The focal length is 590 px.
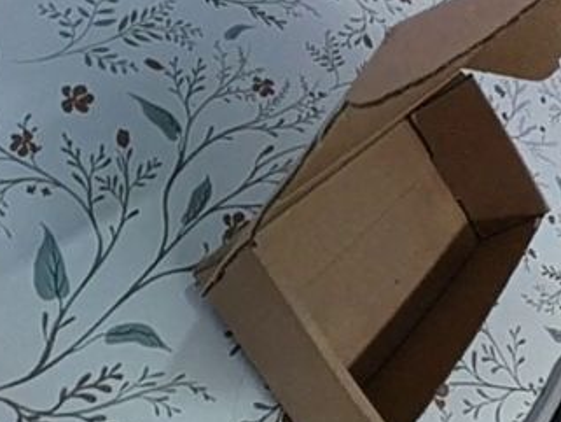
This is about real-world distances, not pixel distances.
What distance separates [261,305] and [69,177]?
4.02 inches

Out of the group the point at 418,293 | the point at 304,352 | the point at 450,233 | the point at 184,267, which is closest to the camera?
the point at 304,352

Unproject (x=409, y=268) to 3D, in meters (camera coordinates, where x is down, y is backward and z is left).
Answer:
(0.031, -0.310, -0.068)

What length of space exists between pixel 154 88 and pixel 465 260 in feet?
0.65

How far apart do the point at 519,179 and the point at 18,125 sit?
0.862 ft

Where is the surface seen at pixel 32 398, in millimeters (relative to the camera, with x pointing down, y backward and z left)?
(72, -202, 90)

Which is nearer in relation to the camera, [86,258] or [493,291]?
[86,258]

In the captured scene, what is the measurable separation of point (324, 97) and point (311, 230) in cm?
9.6

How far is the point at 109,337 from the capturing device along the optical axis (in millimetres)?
227

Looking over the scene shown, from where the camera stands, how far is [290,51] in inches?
13.54

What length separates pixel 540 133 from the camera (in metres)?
0.44

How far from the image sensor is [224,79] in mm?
311

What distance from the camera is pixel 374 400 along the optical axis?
252 millimetres

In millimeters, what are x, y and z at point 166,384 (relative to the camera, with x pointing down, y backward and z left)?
(70, -230, 44)

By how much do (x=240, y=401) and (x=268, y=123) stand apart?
0.474ft

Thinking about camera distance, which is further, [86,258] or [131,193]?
[131,193]

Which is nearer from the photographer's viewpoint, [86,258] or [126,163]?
[86,258]

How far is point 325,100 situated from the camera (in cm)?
34.2

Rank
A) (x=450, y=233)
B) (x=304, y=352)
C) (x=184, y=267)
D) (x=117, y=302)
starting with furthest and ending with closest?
(x=450, y=233), (x=184, y=267), (x=117, y=302), (x=304, y=352)

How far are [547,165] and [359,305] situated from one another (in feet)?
0.77

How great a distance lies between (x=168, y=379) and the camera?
0.23 meters

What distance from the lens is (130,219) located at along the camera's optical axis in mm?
252

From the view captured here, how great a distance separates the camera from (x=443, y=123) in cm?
33.2
